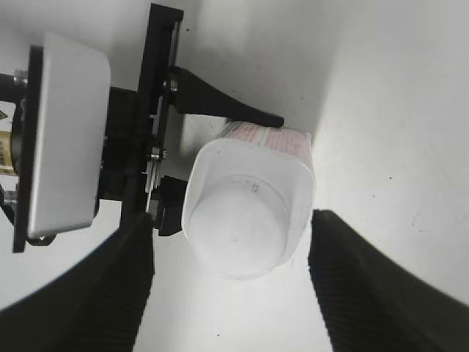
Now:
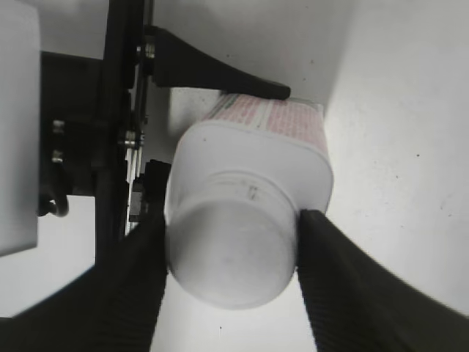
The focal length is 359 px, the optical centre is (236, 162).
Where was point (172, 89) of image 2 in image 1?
[186, 118]
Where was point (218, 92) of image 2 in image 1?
[225, 120]
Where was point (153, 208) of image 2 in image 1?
[169, 213]
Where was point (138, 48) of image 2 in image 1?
[165, 83]
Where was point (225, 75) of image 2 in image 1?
[232, 106]
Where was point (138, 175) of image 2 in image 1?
[156, 187]
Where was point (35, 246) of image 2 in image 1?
[89, 225]
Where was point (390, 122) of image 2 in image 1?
[367, 149]
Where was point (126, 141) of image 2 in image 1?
[152, 155]
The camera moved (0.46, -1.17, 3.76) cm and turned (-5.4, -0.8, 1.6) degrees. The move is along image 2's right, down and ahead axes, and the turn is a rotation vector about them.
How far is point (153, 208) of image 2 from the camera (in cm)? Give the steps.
In image 1: (169, 213)
Lens distortion: small
With the camera's turn undone = (169, 213) rotated by (5.4, 0.8, -1.6) degrees = (176, 181)
Shift in y = 181 - 208 = -27 px
Pixels from centre = 181 - 162 = 19 px
Depth = (focal length * move down - pixels from centre * move ahead) / shift = (359 * (-1.17) - 19 * 3.76) / (-27) = (-420.03 - 71.44) / (-27) = -491.47 / (-27) = 18.2 cm
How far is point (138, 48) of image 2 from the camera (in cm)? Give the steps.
In image 1: (165, 83)
Lens distortion: small
With the camera's turn undone = (165, 83) rotated by (5.4, 0.8, -1.6) degrees = (166, 49)
Shift in x = 166 - 138 = 28 px
Pixels from centre = 166 - 236 = -70 px
Depth = (focal length * move right - pixels from centre * move ahead) / shift = (359 * 0.46 - (-70) * 3.76) / 28 = (165.14 - (-263.2)) / 28 = 428.34 / 28 = 15.3 cm
